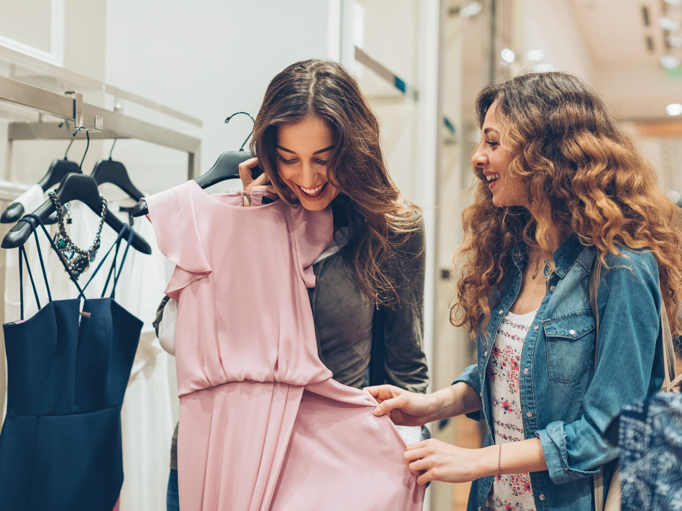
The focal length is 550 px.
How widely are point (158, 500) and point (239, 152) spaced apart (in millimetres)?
963

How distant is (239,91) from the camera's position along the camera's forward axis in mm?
1731

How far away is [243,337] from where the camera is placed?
3.56ft

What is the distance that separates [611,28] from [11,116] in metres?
5.51

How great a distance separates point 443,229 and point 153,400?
5.48 ft

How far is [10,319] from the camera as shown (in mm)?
1259

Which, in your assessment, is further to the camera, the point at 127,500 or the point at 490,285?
the point at 127,500

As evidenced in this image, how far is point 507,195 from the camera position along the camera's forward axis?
3.69ft

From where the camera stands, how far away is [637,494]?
2.55 feet

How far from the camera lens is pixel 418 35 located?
2.77 m

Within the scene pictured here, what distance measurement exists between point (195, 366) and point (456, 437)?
10.4 feet

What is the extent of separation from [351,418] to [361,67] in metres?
1.42

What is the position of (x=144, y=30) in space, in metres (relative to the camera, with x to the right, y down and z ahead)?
(-0.65, -0.74, 1.82)

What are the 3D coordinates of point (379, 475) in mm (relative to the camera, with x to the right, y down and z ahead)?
(73, 420, 1054)

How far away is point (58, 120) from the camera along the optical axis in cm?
158

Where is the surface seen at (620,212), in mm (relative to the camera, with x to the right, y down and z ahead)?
(499, -76, 982)

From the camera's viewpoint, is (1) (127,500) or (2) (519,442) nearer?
(2) (519,442)

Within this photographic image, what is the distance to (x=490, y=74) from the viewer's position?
3877 mm

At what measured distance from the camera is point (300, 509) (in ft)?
3.33

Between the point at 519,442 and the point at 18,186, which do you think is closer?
the point at 519,442

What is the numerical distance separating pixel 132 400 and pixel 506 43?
3.62 m

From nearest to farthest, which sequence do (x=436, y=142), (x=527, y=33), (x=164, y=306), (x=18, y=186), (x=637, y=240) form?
(x=637, y=240)
(x=164, y=306)
(x=18, y=186)
(x=436, y=142)
(x=527, y=33)

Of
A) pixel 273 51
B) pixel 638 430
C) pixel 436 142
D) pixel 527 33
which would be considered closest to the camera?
pixel 638 430
